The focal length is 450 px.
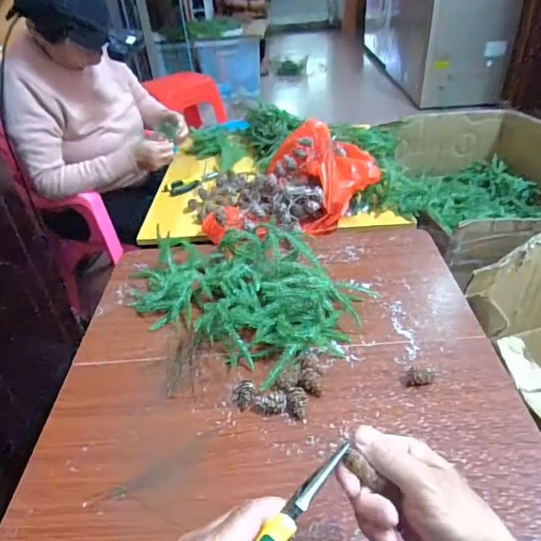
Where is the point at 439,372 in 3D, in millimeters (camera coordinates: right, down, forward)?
(216, 130, 572)

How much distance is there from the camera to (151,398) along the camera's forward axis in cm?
57.3

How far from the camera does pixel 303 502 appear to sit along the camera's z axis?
1.029 feet

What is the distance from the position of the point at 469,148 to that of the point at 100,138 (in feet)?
3.70

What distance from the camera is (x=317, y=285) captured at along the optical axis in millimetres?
636

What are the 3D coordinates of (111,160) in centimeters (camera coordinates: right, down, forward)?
(-40.3, -28.0, 114.2)

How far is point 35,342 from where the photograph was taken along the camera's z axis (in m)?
1.01

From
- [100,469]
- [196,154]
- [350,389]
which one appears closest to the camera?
[100,469]

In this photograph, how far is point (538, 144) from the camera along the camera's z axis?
1.30 meters

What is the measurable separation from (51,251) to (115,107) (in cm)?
43.8

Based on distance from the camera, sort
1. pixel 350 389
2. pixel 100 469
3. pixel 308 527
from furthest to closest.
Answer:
pixel 350 389 > pixel 100 469 > pixel 308 527

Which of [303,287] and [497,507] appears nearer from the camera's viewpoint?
[497,507]

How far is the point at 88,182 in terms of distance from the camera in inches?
44.58

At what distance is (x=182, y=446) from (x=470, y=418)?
0.33m

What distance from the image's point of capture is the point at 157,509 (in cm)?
46.6

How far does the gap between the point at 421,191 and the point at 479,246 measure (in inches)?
6.42

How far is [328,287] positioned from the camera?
0.64 meters

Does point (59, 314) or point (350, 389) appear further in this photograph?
point (59, 314)

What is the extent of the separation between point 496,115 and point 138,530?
1.49 metres

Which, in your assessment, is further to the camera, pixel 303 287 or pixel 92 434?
pixel 303 287

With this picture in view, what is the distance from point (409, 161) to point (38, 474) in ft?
4.41

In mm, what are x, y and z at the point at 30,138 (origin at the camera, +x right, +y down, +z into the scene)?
(-568, -313, 1062)

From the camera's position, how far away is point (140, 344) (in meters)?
0.66
